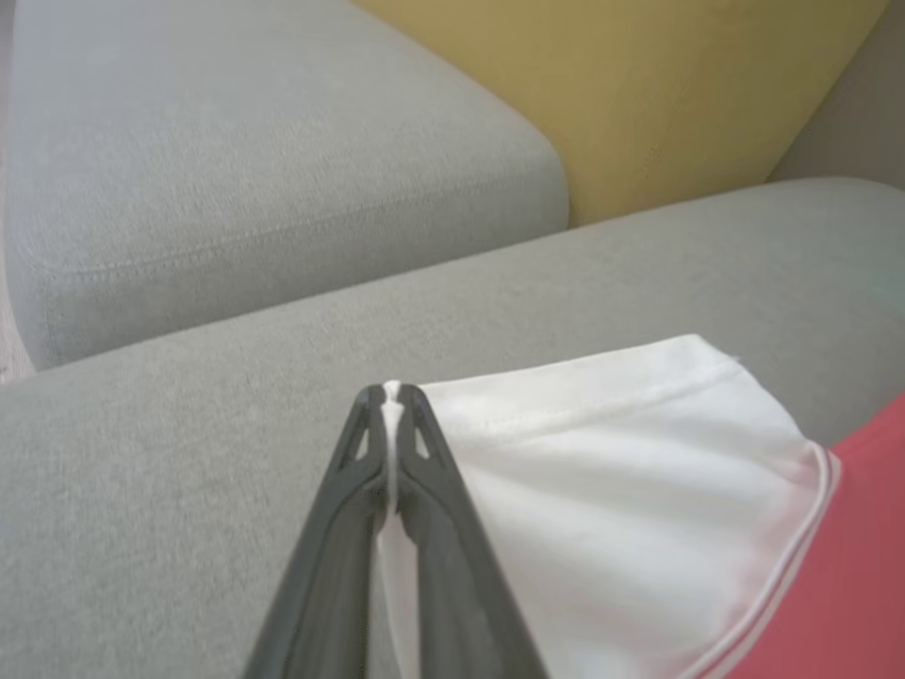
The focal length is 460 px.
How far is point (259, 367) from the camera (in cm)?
23.9
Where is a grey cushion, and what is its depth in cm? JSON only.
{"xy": [261, 158], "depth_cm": 39.9}
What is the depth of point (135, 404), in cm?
22.0
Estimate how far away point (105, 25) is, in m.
0.583
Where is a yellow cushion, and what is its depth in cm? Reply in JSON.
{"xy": [672, 88], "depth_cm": 44.2}
